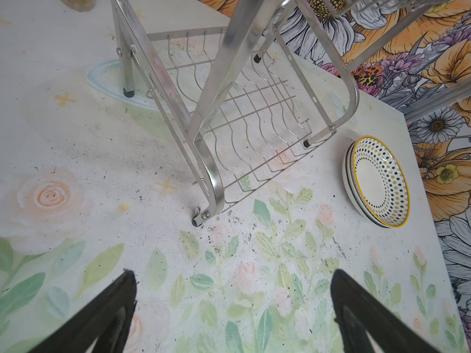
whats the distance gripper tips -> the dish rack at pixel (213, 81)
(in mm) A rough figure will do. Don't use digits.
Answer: One hundred five millimetres.
